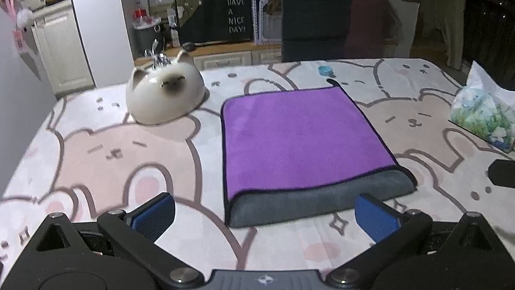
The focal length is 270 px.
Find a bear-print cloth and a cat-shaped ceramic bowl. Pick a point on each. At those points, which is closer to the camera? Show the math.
Bear-print cloth: pixel (119, 165), depth ≈ 45.2 cm
Cat-shaped ceramic bowl: pixel (165, 93), depth ≈ 51.6 cm
Compare the depths: 45.2 < 51.6
Closer to the camera: bear-print cloth
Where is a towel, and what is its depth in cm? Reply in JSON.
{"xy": [302, 143], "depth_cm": 49.0}
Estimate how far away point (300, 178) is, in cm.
42.4
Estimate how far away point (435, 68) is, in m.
0.764
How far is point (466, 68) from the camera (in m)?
2.441
